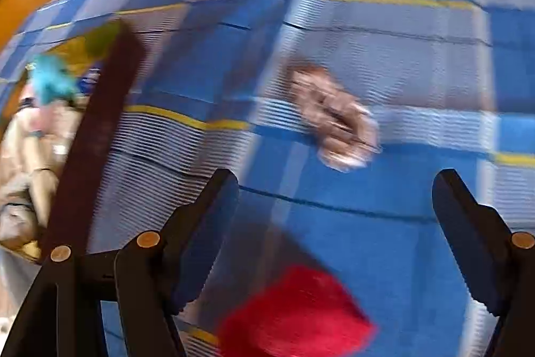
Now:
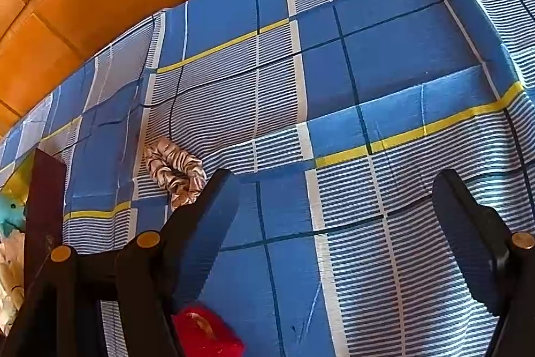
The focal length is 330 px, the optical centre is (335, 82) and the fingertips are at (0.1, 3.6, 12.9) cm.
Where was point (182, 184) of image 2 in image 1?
[341, 129]
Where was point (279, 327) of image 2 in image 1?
[413, 312]
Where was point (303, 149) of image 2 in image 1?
[482, 138]
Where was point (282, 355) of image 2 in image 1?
[406, 342]
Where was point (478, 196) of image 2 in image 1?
out of view
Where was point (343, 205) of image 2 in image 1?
[511, 203]
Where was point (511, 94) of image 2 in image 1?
out of view
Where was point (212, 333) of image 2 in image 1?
[343, 309]
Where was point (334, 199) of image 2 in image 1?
[504, 195]
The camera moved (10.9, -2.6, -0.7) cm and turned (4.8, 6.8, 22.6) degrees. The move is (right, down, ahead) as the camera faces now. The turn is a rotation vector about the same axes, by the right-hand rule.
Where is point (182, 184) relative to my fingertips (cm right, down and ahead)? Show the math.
Same point in image 1: (341, 129)
Lens distortion: too large to triangulate
Estimated depth ≈ 22.1 cm
Right of the camera ≈ -11.6 cm
Down from the camera ≈ 7.6 cm
Offset = (right, down, depth) - fingertips = (-11.6, 7.6, 22.1) - (0.1, 3.6, 12.9) = (-11.7, 4.0, 9.2) cm
Between the fingers? no
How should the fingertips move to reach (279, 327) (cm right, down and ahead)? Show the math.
Same point in image 1: (413, 312)
Lens distortion: too large to triangulate
Estimated depth ≈ 15.5 cm
Right of the camera ≈ -3.4 cm
Down from the camera ≈ 14.5 cm
Offset = (right, down, depth) - fingertips = (-3.4, 14.5, 15.5) - (0.1, 3.6, 12.9) = (-3.5, 10.9, 2.6) cm
Between the fingers? no
